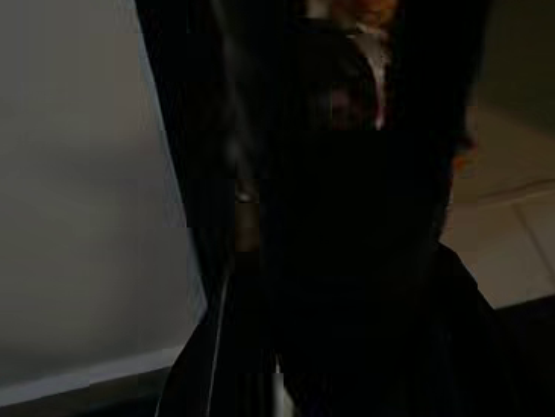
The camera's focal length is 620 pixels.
A string stretched from point (156, 85) to point (552, 313) would measure 717 millimeters.
A string stretched from point (70, 44) to point (344, 43) would measure 592 millimeters.
A string stretched from point (442, 169) to point (120, 222) would measure 425 millimeters.
The photo places point (258, 82) at a depth of 76 millimeters.
